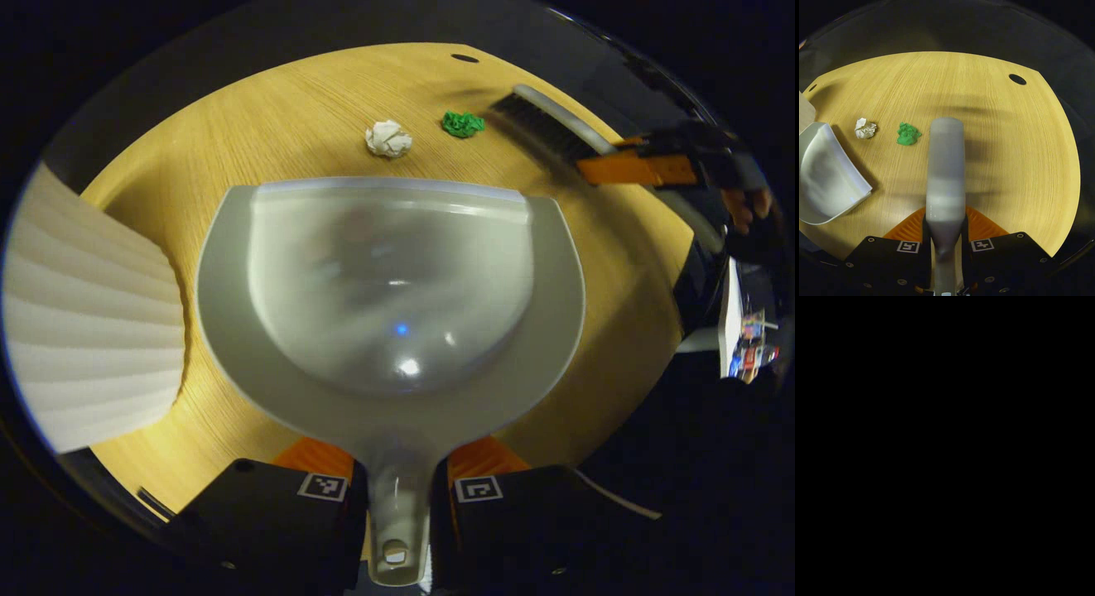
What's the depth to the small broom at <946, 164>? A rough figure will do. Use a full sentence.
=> Along the camera's viewing axis, the small broom at <946, 164> is 11 cm out.
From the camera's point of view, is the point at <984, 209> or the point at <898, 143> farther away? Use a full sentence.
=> Between the point at <898, 143> and the point at <984, 209>, the more distant from the lens is the point at <898, 143>.
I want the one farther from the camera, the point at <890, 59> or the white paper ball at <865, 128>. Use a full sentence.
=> Looking at the point at <890, 59> and the white paper ball at <865, 128>, the one further back is the point at <890, 59>.
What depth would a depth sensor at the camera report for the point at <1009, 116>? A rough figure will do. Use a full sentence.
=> Relative to the camera, the point at <1009, 116> sits at a depth of 22 cm.
